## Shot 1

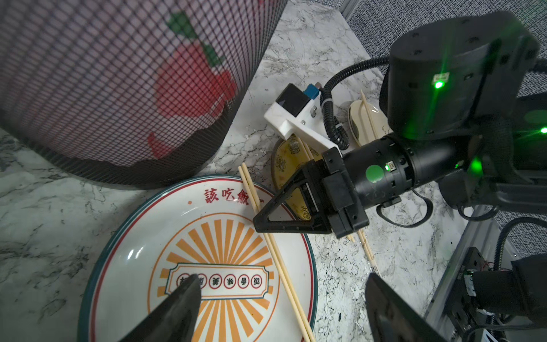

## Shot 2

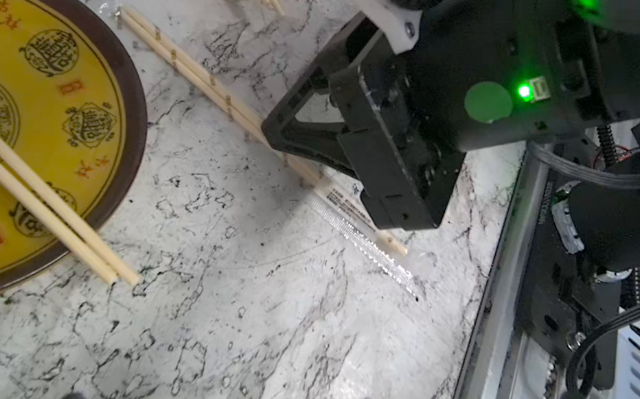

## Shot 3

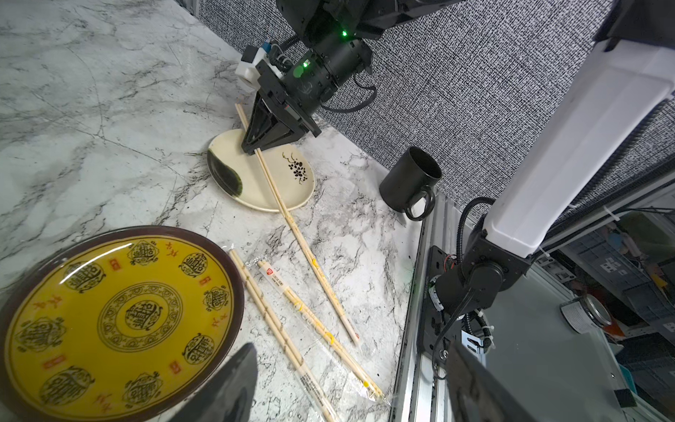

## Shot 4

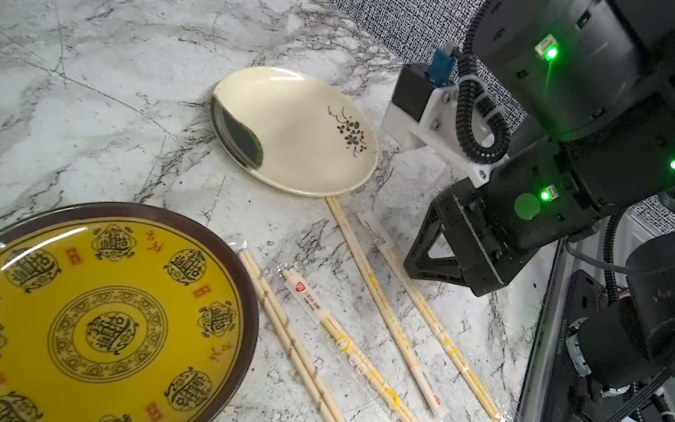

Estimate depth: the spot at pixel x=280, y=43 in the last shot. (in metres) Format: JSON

{"result_m": 0.458}

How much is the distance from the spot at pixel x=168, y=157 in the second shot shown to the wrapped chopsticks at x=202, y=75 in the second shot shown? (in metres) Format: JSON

{"result_m": 0.052}

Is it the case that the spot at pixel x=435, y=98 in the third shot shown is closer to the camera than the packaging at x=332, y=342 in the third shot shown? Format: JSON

{"result": false}

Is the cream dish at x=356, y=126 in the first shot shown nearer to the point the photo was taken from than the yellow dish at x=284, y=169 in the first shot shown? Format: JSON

{"result": false}

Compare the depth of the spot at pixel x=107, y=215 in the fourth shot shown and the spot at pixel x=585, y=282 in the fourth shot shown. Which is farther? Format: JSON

{"result": "spot at pixel x=585, y=282 in the fourth shot shown"}

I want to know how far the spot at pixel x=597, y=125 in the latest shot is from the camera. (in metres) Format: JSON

{"result_m": 0.163}

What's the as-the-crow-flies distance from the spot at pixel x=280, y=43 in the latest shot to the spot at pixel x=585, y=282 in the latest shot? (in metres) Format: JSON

{"result_m": 0.403}

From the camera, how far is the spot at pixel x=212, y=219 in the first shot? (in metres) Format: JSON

{"result_m": 0.201}

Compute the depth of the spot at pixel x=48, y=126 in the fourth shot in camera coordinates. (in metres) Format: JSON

{"result_m": 0.301}

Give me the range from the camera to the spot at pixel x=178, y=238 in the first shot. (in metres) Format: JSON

{"result_m": 0.181}

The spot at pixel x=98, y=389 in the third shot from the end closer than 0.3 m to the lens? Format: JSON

{"result": true}

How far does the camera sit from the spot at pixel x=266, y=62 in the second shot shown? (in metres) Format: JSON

{"result_m": 0.269}

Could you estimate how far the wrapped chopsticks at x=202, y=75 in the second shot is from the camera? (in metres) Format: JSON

{"result_m": 0.244}

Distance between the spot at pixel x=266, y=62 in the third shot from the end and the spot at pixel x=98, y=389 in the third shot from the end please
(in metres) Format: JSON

{"result_m": 0.178}

